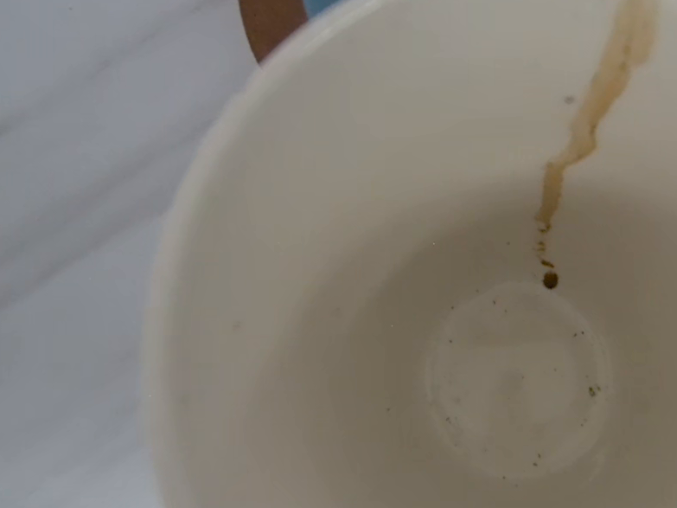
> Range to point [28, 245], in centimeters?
20.6 cm
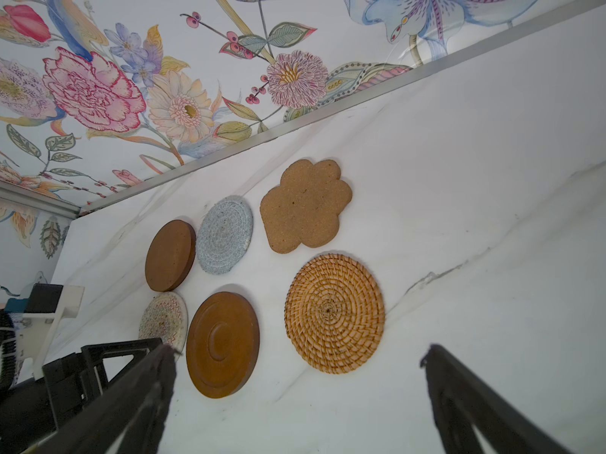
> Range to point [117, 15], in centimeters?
28.3 cm
